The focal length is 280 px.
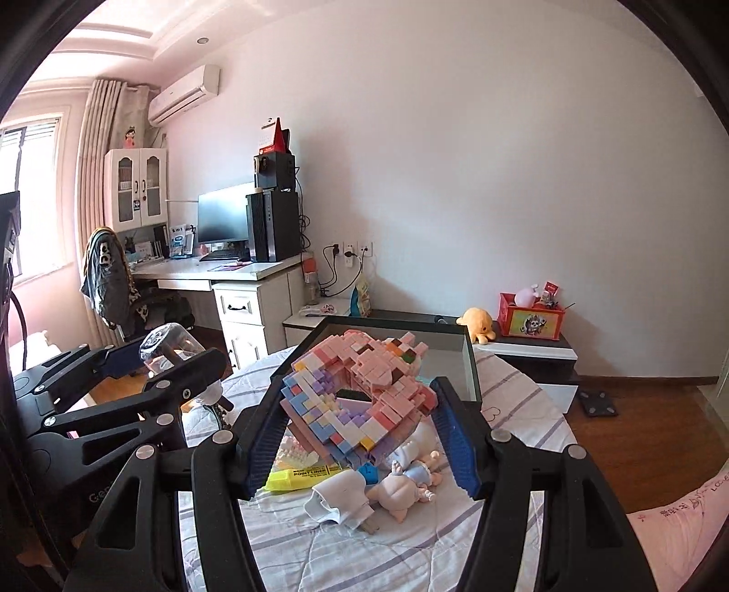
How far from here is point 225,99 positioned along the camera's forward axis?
147.1cm

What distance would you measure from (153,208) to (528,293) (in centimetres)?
278.1

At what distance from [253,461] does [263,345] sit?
4.329ft

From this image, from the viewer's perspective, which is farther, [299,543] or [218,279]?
[218,279]

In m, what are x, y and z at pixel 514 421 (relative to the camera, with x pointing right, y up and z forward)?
(0.215, -0.152, 0.325)

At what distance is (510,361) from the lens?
1.13m

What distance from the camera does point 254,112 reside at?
4.778ft

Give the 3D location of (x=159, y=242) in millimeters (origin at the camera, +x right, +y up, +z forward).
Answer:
(-1804, 627, 2011)

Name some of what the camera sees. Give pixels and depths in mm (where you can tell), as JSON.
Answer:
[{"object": "low cabinet", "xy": [538, 351], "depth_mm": 1097}, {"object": "dark-framed glass-walled tray", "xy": [472, 360]}, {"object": "yellow highlighter", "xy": [301, 476], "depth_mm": 256}, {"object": "white plug", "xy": [340, 499], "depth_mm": 207}, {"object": "doll", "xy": [406, 487], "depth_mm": 225}]

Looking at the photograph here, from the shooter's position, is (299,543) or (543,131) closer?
(299,543)

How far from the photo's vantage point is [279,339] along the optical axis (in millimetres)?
1402

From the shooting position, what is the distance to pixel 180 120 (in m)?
1.64

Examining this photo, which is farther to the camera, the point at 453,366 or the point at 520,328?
the point at 520,328

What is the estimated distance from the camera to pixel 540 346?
112.8cm

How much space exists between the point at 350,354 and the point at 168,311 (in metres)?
1.98

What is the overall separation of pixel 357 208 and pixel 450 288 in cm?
67.7

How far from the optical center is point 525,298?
3.989 ft

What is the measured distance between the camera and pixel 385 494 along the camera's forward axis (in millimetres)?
222
